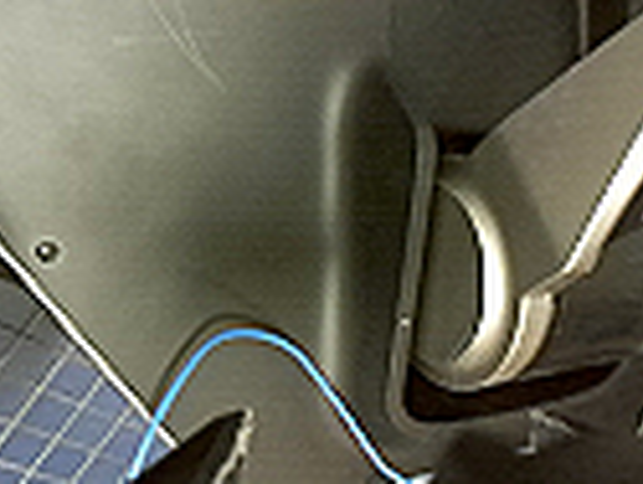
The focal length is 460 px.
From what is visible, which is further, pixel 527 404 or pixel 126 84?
pixel 527 404

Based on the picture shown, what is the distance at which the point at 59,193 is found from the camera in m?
0.20

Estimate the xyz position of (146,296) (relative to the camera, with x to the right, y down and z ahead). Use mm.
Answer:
(-86, 27, 224)

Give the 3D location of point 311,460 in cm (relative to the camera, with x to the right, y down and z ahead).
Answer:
(-0.6, 13.5, 28.0)

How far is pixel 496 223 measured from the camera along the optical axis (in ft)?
0.69

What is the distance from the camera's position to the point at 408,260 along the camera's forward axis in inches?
9.36

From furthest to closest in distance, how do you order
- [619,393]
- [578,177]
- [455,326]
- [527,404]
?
[619,393] > [527,404] > [455,326] > [578,177]

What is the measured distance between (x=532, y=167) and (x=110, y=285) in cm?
19.8

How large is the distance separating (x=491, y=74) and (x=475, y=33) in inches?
1.14

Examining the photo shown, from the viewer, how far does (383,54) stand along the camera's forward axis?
0.819 feet

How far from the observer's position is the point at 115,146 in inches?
8.30

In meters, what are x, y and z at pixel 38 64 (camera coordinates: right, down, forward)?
(-0.121, -0.076, 0.195)

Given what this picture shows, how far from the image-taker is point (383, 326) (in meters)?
0.25

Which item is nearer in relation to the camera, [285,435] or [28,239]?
[28,239]

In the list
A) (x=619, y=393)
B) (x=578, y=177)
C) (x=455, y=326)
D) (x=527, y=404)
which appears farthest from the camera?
(x=619, y=393)

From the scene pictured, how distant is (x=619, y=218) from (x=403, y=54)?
171 mm

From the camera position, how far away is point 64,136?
0.662 feet

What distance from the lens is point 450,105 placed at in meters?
0.31

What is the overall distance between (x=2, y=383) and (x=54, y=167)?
425 mm

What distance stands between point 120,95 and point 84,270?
0.08 metres

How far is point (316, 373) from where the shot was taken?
0.26 m

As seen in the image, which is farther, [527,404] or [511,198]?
[527,404]

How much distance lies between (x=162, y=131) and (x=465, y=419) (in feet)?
0.81
